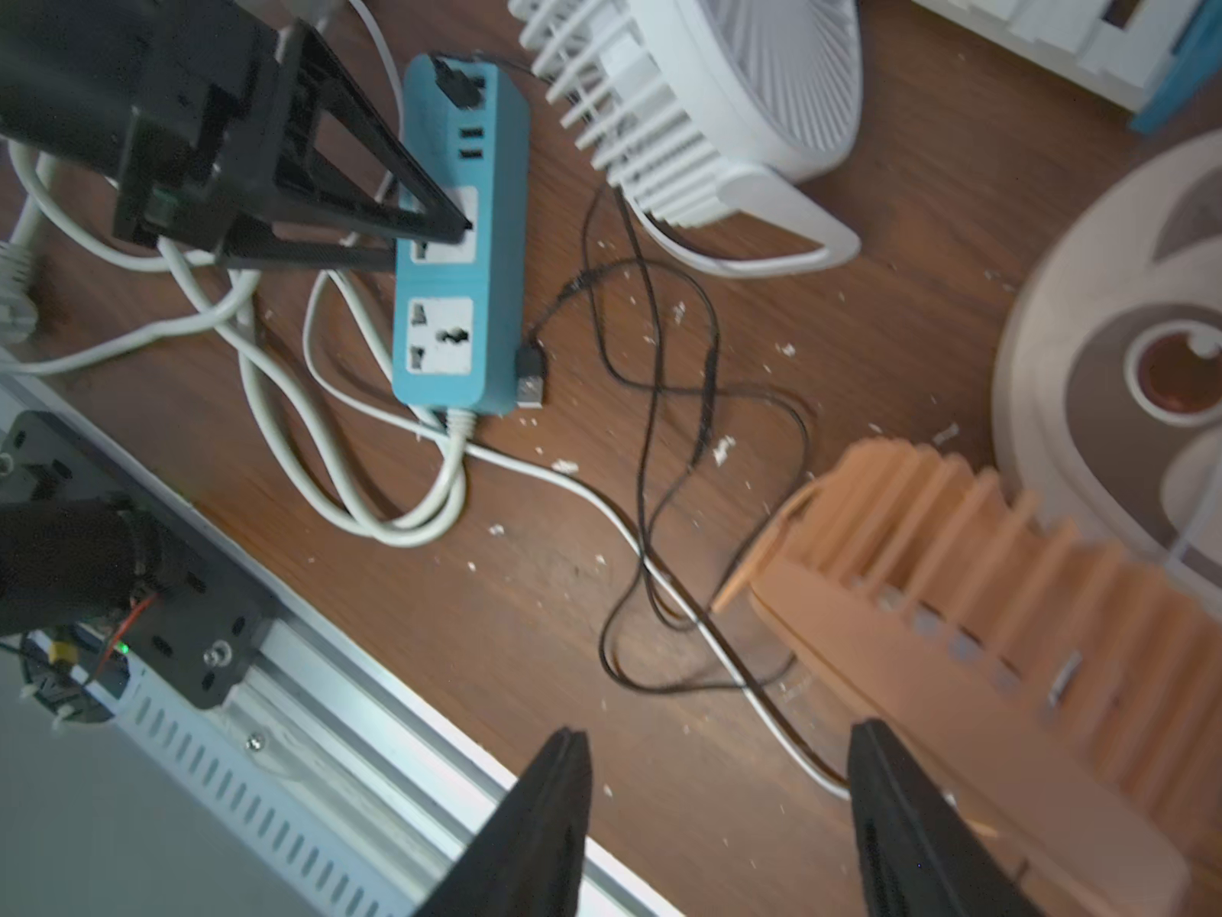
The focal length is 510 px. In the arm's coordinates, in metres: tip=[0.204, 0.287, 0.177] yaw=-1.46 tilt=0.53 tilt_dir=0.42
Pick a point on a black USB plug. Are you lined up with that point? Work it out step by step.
Black USB plug: at (458, 82)
Where the gripper would land: (758, 587)
Offset right in the picture ≈ -0.137 m
Offset up in the picture ≈ 0.222 m
Picture right, in the arm's axes = (cos(yaw), sin(yaw)) = (cos(-1.46), sin(-1.46)) = (0.111, -0.994)
Picture up, in the arm's axes = (-sin(yaw), cos(yaw)) = (0.994, 0.111)
Move = offset right × picture right + offset up × picture up = -0.137 × (0.111, -0.994) + 0.222 × (0.994, 0.111) = (0.205, 0.161) m
New position = tip + move = (0.204, 0.287) + (0.205, 0.161) = (0.409, 0.448) m
Distance to move = √(0.205² + 0.161²) = 0.261 m
Lined up (within 0.02 m)? 0.261 ≥ 0.02, so no
